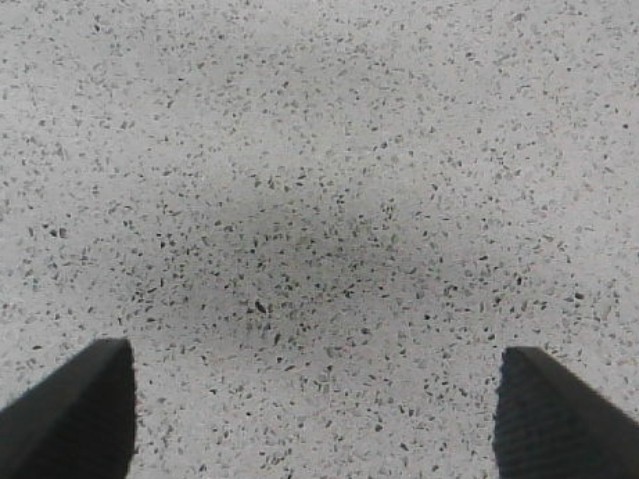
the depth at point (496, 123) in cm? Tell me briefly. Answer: 27.8 cm, roughly.
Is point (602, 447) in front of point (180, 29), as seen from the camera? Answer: Yep
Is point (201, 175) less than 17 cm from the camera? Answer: Nope
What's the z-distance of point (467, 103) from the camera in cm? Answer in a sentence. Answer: It's 28.1 cm away.
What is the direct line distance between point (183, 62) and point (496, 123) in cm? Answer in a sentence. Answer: I get 13.3 cm.
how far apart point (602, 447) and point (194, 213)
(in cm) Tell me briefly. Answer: ~20.5 cm
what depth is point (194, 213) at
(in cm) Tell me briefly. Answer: 26.8 cm.
